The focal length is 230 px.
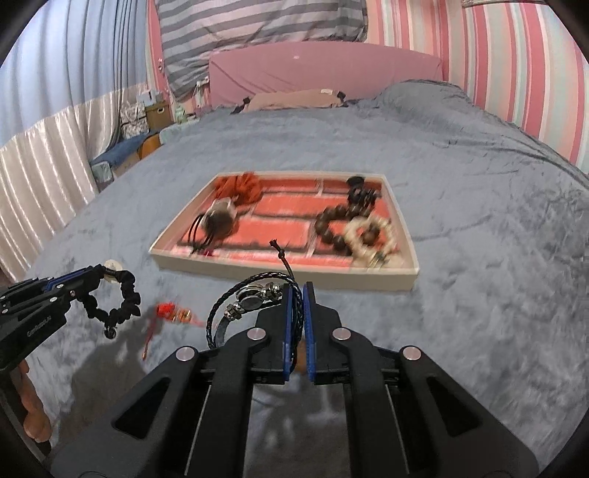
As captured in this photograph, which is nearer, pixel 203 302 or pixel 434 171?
pixel 203 302

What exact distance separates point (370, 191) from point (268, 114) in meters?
1.024

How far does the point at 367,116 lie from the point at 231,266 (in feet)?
3.646

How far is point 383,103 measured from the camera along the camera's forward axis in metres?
1.266

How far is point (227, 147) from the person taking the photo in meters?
0.705

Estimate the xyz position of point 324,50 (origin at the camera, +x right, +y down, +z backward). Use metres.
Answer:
(0.232, -1.437, -1.341)

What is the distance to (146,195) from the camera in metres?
0.475

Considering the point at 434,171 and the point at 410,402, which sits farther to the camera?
the point at 434,171

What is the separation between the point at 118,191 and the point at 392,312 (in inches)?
29.40

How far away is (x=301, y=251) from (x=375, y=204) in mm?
166

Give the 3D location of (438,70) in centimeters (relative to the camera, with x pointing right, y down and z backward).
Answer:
(121.1, -138.7, -125.0)

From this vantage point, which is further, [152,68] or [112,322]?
[152,68]

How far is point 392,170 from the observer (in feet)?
1.602

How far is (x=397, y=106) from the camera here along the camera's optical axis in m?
1.117

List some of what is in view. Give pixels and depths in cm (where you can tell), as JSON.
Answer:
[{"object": "cream tray", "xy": [278, 266]}, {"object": "red tasselled trinket", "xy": [171, 313], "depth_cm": 21.7}, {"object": "black braided leather bracelet", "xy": [245, 296]}, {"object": "scrunchie", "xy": [122, 305]}]

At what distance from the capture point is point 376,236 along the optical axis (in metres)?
0.284

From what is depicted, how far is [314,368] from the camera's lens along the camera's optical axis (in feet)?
0.203

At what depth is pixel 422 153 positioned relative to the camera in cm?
58.4
